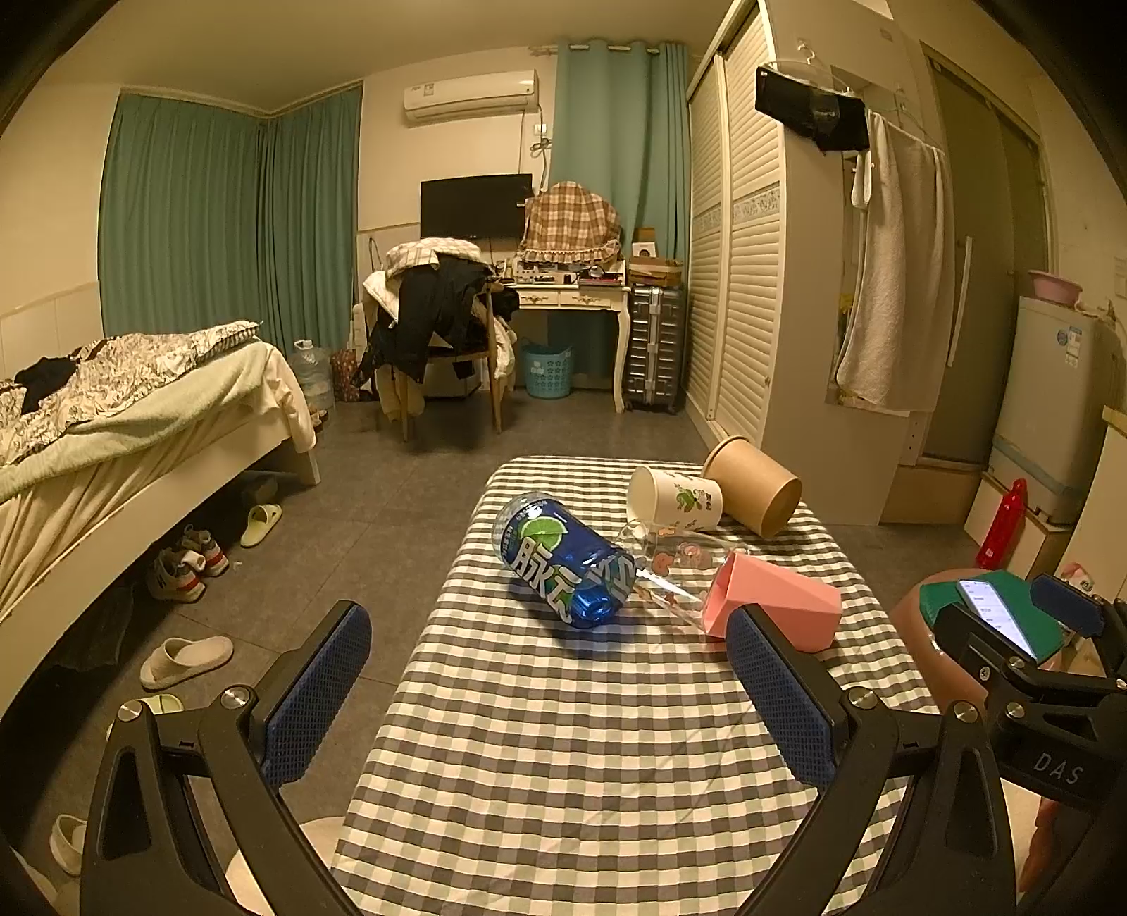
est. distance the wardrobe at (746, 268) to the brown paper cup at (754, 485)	1.489 meters
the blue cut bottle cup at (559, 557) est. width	0.062 meters
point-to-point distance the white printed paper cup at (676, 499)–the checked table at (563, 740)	0.243 meters
